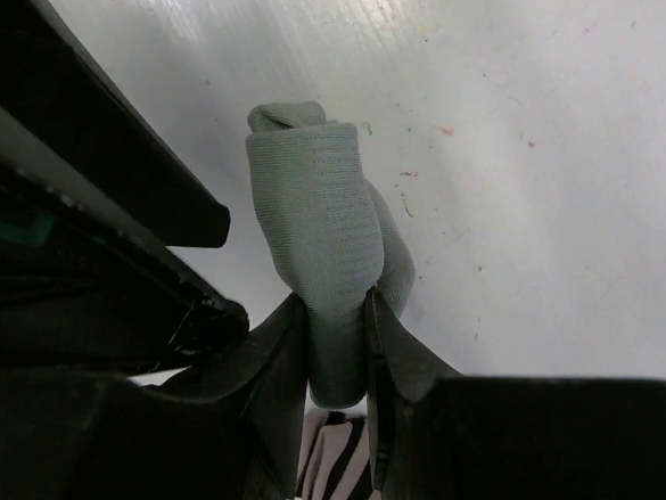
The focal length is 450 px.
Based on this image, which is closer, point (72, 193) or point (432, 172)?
point (72, 193)

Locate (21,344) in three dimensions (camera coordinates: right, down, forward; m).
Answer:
(-0.054, 0.016, 0.080)

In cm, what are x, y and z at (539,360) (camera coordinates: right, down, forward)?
(11.6, 6.2, 24.6)

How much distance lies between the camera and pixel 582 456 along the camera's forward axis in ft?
0.098

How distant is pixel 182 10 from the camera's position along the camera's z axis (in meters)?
0.207

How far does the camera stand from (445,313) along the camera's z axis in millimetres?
242

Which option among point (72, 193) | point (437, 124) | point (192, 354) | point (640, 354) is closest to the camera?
point (72, 193)

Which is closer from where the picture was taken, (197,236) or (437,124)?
(197,236)

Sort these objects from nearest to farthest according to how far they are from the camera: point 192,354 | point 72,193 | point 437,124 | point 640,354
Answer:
point 72,193, point 192,354, point 437,124, point 640,354

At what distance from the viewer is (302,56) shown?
0.209 m

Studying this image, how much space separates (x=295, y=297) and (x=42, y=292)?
0.222ft

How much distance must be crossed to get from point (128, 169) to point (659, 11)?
231mm

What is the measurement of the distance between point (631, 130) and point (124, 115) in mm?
219

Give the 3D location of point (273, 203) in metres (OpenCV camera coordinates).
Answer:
(-0.016, -0.012, 0.119)

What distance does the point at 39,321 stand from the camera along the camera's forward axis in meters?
0.078

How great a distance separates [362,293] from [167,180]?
0.062m

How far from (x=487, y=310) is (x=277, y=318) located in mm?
160

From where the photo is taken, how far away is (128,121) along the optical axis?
0.368 feet

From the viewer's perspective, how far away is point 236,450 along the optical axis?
6.5cm

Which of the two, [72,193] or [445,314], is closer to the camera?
[72,193]

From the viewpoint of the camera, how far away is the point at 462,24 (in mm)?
199

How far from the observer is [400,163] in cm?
22.0

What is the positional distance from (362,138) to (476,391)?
19.4 cm
